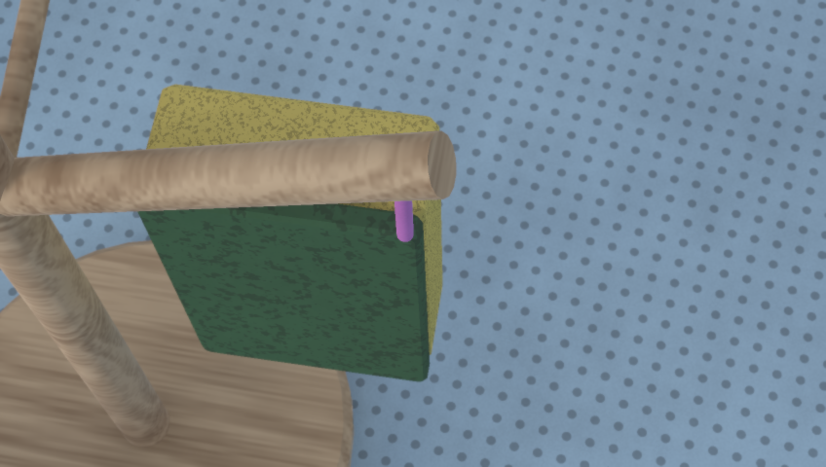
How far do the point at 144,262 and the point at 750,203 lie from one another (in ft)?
0.742

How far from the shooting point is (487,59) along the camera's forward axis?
0.555 metres

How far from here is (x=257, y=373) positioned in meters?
0.488

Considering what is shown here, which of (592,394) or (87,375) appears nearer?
(87,375)

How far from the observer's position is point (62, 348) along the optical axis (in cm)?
39.0

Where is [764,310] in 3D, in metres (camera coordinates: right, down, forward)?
(0.128, 0.028, 0.509)

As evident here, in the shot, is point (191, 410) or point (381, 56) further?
point (381, 56)

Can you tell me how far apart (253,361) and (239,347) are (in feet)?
0.360

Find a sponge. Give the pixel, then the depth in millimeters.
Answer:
(299,256), 315 millimeters

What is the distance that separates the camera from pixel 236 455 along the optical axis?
476 mm

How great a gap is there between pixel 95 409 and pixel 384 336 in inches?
6.65

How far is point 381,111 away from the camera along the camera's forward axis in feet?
1.018

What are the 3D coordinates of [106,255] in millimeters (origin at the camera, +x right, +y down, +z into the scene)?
(-111, 8, 508)

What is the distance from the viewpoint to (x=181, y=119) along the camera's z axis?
1.014ft

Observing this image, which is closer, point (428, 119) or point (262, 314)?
point (428, 119)

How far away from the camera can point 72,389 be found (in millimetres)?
487

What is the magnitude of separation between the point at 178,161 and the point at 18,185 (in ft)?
0.137

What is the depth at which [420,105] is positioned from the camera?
547 mm
